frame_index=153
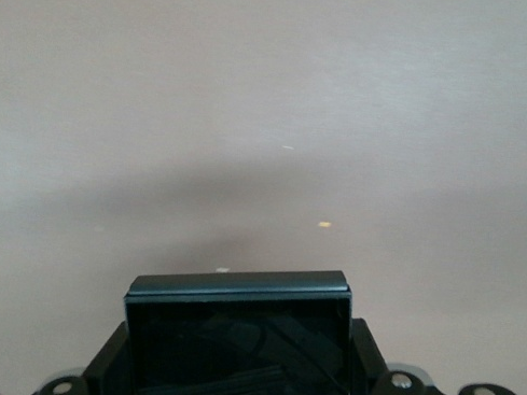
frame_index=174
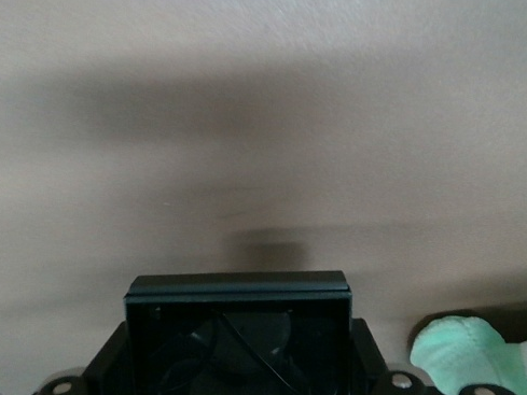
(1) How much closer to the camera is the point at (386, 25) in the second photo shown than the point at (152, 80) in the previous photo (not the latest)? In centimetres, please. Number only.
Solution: 14.9
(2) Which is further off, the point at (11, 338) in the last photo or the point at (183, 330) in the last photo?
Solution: point at (11, 338) in the last photo
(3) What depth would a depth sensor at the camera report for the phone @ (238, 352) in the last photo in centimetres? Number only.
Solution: 13.5
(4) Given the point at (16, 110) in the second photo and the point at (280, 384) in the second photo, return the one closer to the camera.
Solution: point at (280, 384) in the second photo
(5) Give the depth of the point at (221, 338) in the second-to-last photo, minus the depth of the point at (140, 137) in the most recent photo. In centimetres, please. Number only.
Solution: -2.6
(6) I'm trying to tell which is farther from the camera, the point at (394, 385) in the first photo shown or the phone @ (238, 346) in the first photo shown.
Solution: phone @ (238, 346) in the first photo shown
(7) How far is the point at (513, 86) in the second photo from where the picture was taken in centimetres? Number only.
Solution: 15.6
